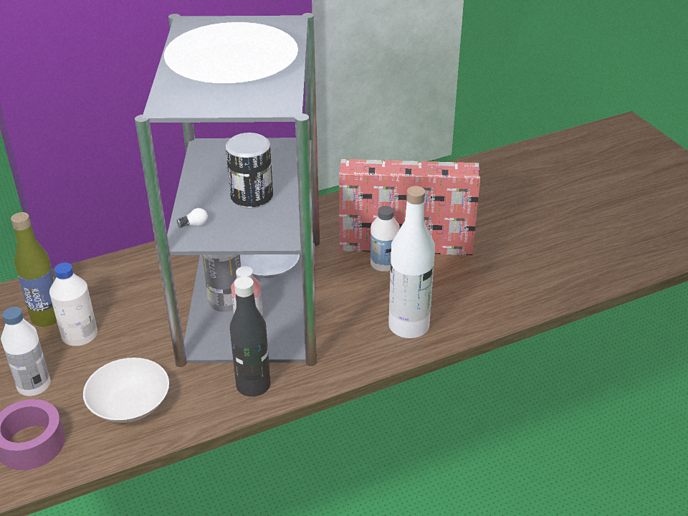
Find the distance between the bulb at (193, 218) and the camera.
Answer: The depth is 1.55 m.
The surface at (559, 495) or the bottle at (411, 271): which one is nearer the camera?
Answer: It's the bottle at (411, 271).
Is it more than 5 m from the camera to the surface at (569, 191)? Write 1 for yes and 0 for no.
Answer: 0
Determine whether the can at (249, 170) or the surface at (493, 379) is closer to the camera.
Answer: That would be the can at (249, 170).
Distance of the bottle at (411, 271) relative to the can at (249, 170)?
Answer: About 0.33 m apart.
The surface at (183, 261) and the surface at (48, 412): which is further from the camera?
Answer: I think the surface at (183, 261).
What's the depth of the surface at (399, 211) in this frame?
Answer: Estimated at 1.85 m.
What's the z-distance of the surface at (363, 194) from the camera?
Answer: That's 1.83 m.
